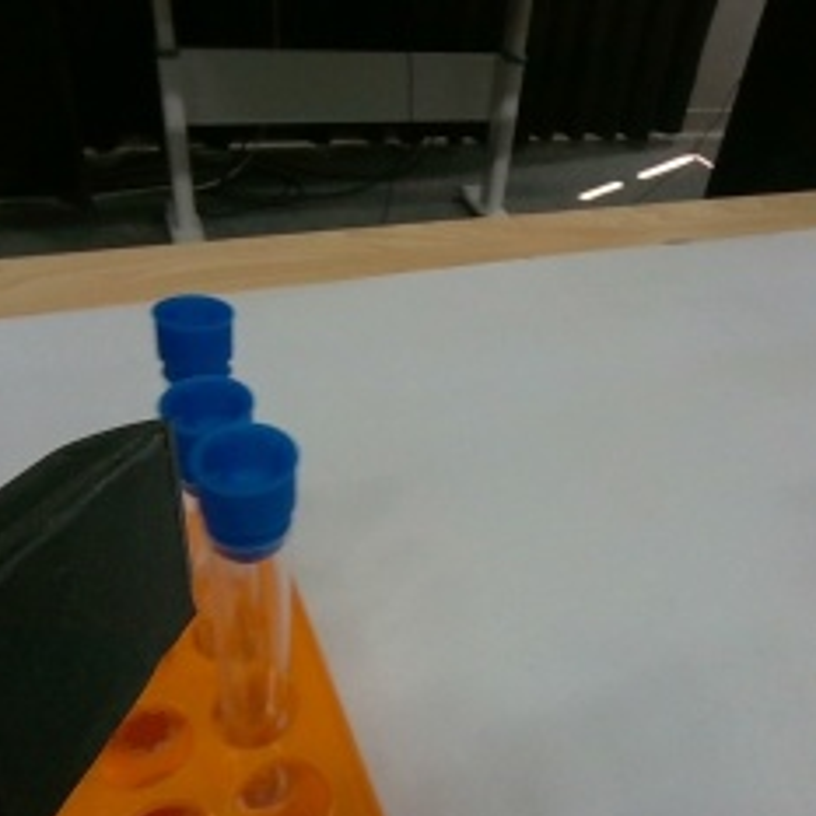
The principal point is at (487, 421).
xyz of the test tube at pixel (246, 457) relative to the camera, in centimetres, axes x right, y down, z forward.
[-3.9, 0.6, 12.3]
